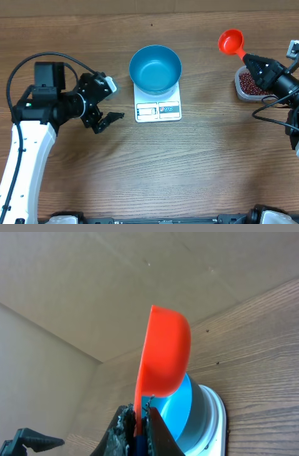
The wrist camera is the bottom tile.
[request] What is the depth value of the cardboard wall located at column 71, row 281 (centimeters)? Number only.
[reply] 59.3
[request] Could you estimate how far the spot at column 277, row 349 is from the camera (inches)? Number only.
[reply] 14.1
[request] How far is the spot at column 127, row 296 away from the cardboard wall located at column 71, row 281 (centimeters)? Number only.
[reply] 17.2
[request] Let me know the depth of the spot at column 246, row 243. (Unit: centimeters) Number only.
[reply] 37.8
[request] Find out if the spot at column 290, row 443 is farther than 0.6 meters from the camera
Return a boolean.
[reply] False
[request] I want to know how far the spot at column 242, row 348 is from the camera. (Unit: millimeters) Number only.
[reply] 418
